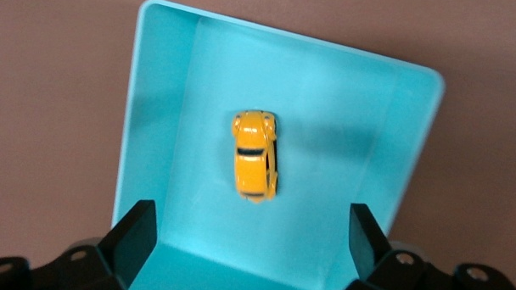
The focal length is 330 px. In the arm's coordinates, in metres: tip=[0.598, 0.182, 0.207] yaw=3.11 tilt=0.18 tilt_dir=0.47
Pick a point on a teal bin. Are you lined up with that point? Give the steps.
Teal bin: at (355, 110)
Spot straight below the gripper: (294, 120)
Offset right in the image: about 0.066 m
Offset up in the image: about 0.013 m
Image right, in the arm's axes = (cos(yaw), sin(yaw)) = (cos(3.11), sin(3.11)) = (-1.000, 0.032)
Image up, in the arm's axes = (-sin(yaw), cos(yaw)) = (-0.032, -1.000)
Move = offset right * image right + offset up * image up = 0.066 * (-1.000, 0.032) + 0.013 * (-0.032, -1.000) = (-0.066, -0.011) m
Target = tip + move = (0.598, 0.182) + (-0.066, -0.011) = (0.532, 0.171) m
Length of the move = sqrt((-0.066)^2 + (-0.011)^2) = 0.067 m
Lined up (within 0.02 m)? 0.067 >= 0.02, so no
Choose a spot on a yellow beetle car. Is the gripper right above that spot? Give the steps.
Yellow beetle car: at (253, 127)
Spot straight below the gripper: (294, 120)
Offset right in the image: about -0.040 m
Offset up in the image: about -0.001 m
Image right, in the arm's axes = (cos(yaw), sin(yaw)) = (cos(3.11), sin(3.11)) = (-1.000, 0.032)
Image up, in the arm's axes = (-sin(yaw), cos(yaw)) = (-0.032, -1.000)
Move = offset right * image right + offset up * image up = -0.040 * (-1.000, 0.032) + (-0.001) * (-0.032, -1.000) = (0.040, 0.000) m
Target = tip + move = (0.598, 0.182) + (0.040, 0.000) = (0.638, 0.182) m
Length of the move = sqrt(0.040^2 + 0.000^2) = 0.040 m
Lined up (within 0.02 m)? 0.040 >= 0.02, so no
